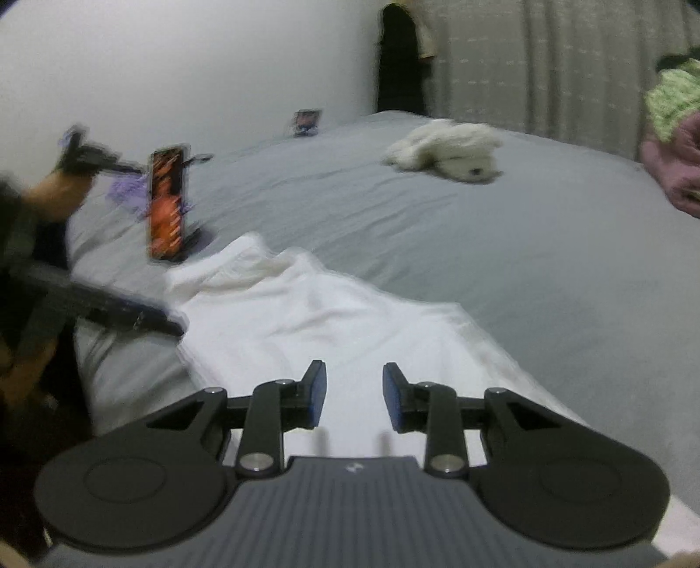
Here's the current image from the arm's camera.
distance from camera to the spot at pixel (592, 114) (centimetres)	155.4
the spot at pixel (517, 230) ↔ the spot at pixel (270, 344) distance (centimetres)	35.2
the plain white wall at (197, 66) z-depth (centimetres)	133.5
